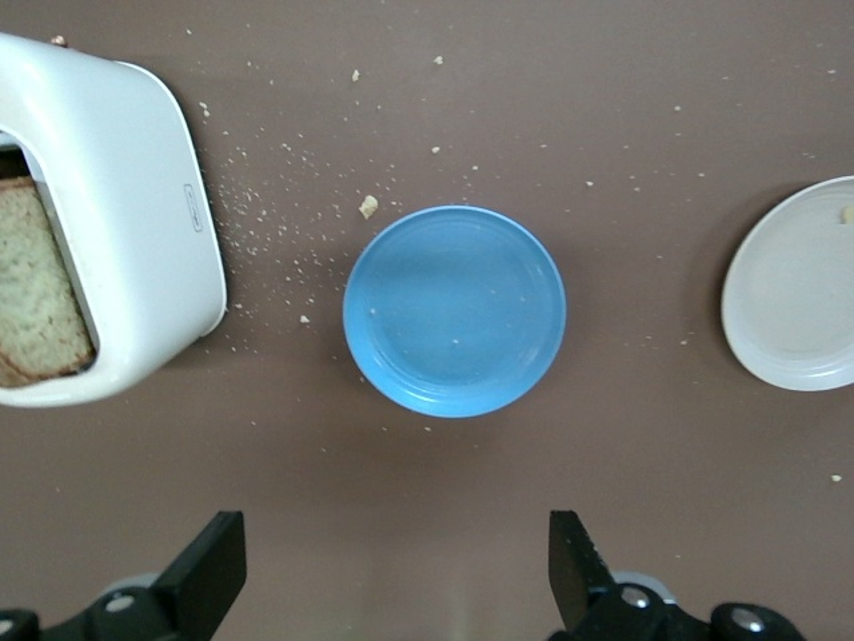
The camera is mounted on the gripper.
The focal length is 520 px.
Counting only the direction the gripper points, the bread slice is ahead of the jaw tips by 0.133 meters.
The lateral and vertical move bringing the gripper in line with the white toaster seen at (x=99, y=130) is 0.190 meters left and 0.167 meters up.
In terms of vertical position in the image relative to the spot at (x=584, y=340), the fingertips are further down.
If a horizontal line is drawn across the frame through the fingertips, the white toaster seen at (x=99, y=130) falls above it.
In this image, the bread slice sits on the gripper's left.
